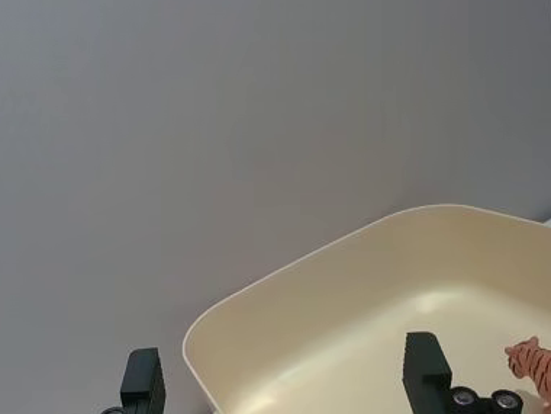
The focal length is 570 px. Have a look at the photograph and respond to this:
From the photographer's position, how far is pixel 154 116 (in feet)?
1.16

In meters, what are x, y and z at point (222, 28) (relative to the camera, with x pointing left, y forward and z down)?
(0.033, 0.362, -0.111)

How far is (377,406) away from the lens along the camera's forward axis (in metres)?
0.37

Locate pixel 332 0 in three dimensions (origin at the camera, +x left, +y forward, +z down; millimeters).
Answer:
(-38, 397, -139)

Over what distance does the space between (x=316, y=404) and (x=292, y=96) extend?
20.9 centimetres

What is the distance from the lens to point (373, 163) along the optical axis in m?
0.44

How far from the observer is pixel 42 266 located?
33.5cm

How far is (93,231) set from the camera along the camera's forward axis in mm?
347

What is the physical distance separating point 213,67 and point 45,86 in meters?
0.10

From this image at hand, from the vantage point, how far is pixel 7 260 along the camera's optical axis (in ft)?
1.06

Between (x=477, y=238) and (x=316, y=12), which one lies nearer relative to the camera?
(x=316, y=12)

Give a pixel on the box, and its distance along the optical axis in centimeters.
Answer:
(370, 237), 44.2 centimeters

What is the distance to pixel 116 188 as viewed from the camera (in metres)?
0.35

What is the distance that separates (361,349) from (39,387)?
0.23m

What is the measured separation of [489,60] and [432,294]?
0.640ft

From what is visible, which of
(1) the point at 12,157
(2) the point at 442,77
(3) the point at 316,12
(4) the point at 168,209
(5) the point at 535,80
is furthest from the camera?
(5) the point at 535,80

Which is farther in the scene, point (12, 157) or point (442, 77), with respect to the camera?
point (442, 77)

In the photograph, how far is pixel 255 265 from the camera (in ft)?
1.34
